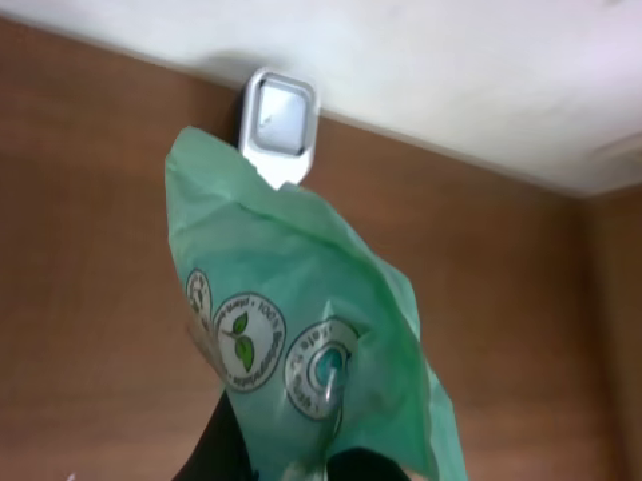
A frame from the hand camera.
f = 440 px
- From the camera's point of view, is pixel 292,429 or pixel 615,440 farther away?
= pixel 615,440
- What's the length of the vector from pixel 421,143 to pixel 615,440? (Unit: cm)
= 68.4
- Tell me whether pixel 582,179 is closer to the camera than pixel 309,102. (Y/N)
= N
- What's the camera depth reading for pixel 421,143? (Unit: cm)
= 74.7
